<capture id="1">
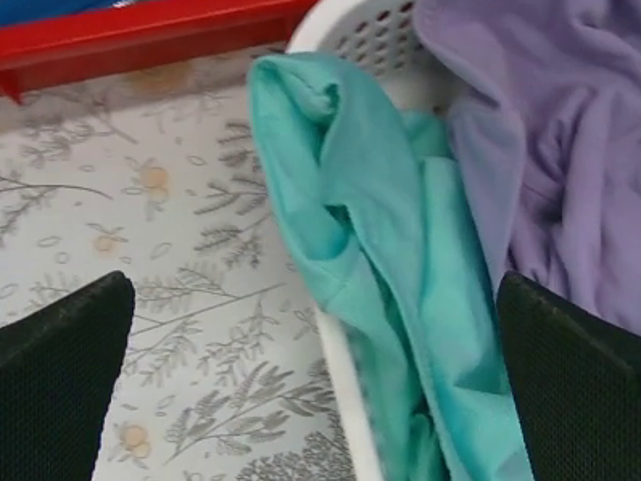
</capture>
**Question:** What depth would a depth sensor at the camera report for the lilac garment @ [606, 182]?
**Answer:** roughly 27.8cm

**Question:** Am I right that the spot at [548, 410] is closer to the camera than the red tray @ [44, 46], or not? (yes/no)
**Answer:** yes

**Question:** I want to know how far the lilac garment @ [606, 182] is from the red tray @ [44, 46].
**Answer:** roughly 24.8cm

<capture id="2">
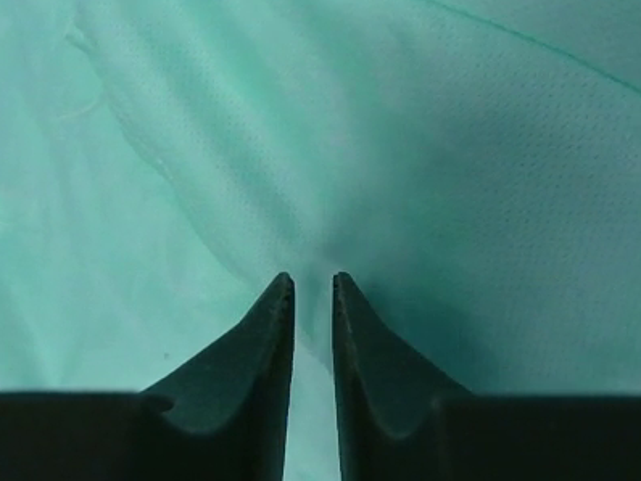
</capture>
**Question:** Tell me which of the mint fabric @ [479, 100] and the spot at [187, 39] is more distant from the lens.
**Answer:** the spot at [187, 39]

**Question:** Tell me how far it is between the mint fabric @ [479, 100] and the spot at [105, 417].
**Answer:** roughly 10.3cm

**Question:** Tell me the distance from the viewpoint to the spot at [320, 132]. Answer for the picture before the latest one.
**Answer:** roughly 24.5cm

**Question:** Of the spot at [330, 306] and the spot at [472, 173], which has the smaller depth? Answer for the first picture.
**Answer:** the spot at [330, 306]

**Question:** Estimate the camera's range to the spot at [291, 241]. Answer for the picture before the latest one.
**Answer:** roughly 21.9cm

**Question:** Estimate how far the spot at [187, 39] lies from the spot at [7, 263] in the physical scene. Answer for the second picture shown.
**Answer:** roughly 15.1cm

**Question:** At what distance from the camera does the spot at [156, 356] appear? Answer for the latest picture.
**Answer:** roughly 22.3cm

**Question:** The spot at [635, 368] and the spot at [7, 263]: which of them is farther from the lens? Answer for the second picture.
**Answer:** the spot at [7, 263]

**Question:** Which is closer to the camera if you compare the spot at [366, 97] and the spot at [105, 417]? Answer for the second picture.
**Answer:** the spot at [105, 417]

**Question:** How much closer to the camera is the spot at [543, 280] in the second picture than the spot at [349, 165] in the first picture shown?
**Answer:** 11.5cm

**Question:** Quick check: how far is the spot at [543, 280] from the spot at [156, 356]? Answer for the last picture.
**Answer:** roughly 14.1cm

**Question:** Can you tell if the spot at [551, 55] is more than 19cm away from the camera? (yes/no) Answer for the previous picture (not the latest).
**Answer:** yes

